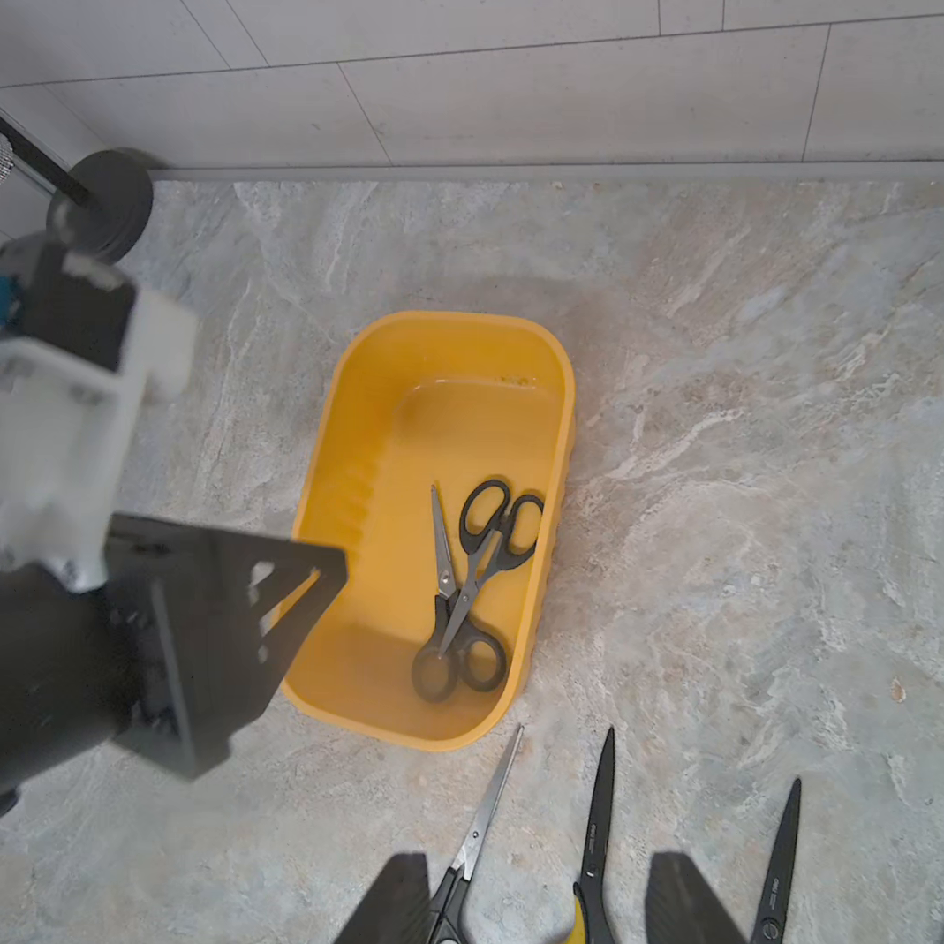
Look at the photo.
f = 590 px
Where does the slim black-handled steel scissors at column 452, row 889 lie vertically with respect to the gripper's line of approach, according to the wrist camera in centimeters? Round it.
Down by 27 cm.
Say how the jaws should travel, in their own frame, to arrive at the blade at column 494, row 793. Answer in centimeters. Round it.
Left by 3 cm, down by 22 cm, forward by 21 cm.
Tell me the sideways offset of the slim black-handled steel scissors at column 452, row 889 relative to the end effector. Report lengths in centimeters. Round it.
Left by 5 cm.
